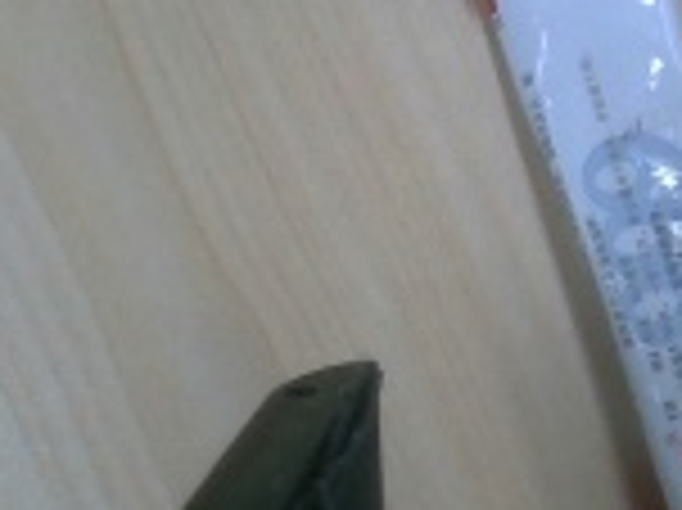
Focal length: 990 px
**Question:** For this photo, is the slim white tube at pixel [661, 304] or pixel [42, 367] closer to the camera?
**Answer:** slim white tube at pixel [661, 304]

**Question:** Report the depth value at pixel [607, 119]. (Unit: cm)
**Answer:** 14.4

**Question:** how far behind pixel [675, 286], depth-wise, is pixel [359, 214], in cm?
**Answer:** 2.3

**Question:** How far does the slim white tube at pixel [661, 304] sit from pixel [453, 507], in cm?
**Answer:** 4.5

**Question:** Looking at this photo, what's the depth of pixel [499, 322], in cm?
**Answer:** 15.2

